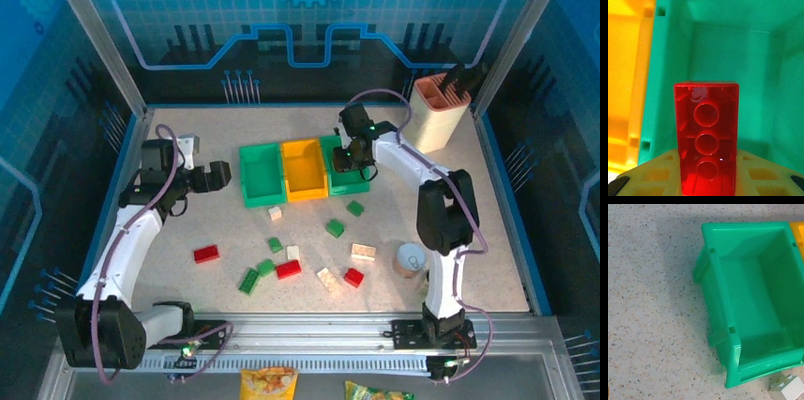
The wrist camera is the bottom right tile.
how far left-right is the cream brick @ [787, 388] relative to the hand That's 7.7 centimetres to the right.
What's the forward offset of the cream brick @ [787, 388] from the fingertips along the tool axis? Close to 13.4 centimetres.
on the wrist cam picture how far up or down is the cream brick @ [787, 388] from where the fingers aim Target offset 15.0 centimetres down.
